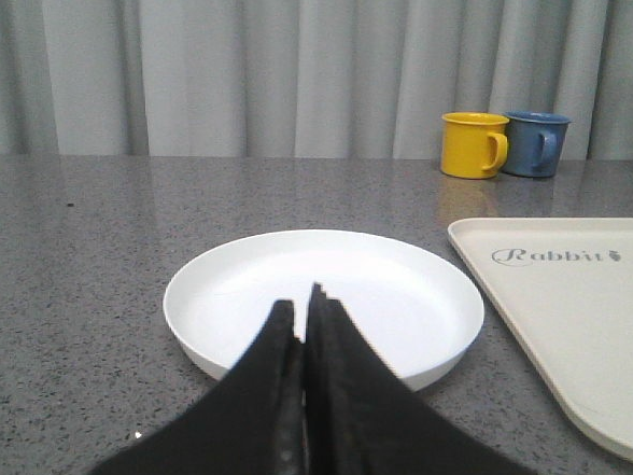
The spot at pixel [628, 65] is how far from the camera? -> 686 mm
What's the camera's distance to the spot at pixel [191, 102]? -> 676 mm
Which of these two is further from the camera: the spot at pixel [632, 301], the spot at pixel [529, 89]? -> the spot at pixel [529, 89]
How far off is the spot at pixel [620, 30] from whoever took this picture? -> 673 mm
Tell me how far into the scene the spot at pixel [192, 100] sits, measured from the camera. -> 675 mm
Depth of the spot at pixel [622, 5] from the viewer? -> 663 mm
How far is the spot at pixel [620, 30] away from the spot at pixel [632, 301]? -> 488 mm
